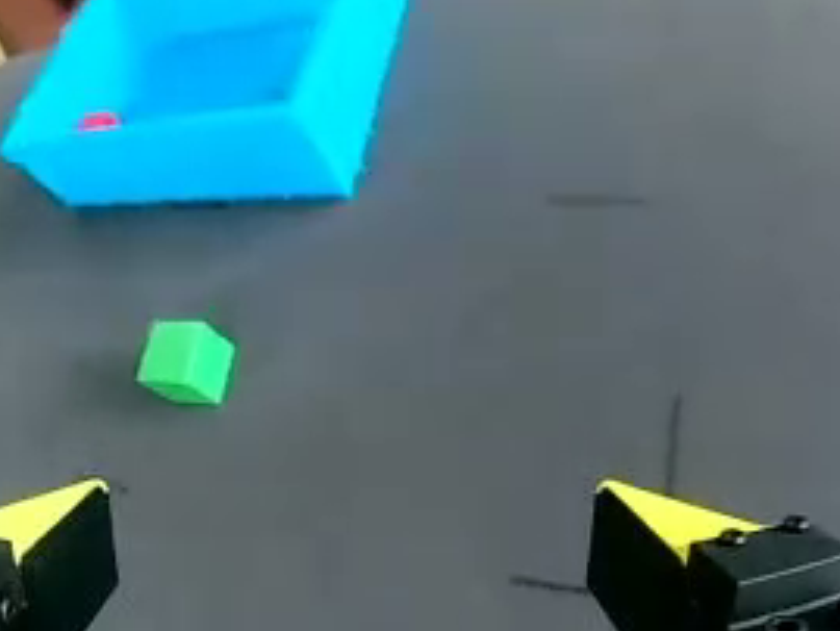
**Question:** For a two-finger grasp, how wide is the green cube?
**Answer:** 4.2 centimeters

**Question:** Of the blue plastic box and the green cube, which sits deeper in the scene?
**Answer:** the blue plastic box

